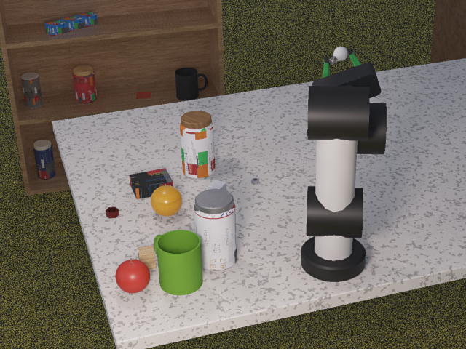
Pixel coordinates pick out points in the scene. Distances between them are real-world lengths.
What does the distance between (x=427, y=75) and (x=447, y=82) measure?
0.072 metres

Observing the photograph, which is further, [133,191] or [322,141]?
[133,191]

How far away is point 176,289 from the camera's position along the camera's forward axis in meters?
1.661

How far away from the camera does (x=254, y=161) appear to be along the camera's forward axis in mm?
2125

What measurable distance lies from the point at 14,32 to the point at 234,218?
1.754m

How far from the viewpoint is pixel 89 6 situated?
323.6 centimetres

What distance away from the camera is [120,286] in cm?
165.6

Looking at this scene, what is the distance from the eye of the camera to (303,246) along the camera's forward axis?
1737 millimetres

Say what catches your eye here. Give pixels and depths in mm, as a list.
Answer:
- mug (179, 266): 1634 mm
- jar (216, 228): 1676 mm

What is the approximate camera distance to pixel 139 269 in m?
1.650

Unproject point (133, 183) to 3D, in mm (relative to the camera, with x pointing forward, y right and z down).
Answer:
(1987, -226, 21)

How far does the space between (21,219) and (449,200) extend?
1.772 m

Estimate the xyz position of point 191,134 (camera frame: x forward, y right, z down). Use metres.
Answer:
(1.993, -0.095, -0.091)

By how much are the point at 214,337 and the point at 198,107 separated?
69.3 cm

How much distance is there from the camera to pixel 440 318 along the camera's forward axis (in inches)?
103.56

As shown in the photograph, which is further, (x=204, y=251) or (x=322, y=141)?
(x=204, y=251)

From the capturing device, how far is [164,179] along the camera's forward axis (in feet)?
6.562

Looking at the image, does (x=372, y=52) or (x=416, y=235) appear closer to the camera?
(x=416, y=235)
